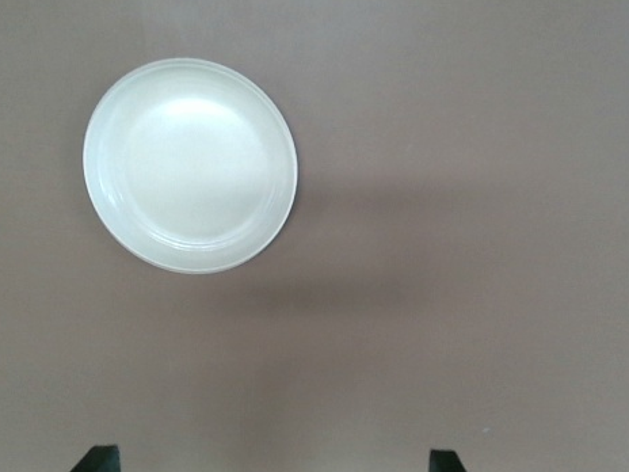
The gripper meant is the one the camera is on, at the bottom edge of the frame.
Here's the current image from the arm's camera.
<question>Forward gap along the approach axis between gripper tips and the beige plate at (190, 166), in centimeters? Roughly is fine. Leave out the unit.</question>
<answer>36</answer>
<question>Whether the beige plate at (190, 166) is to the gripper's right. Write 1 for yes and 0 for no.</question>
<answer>0</answer>
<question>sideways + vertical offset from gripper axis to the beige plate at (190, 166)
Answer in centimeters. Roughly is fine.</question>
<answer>10 to the left; 12 up</answer>
